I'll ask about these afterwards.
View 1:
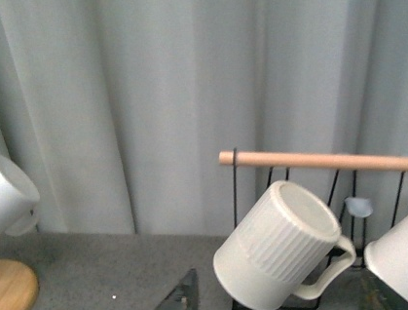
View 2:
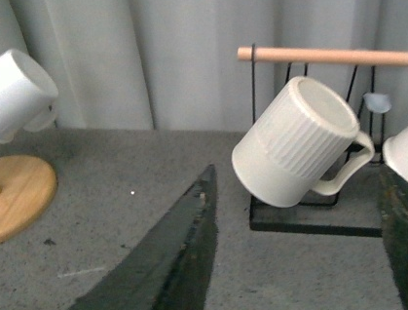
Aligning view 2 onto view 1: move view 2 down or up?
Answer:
down
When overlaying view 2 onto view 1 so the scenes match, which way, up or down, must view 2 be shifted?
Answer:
down
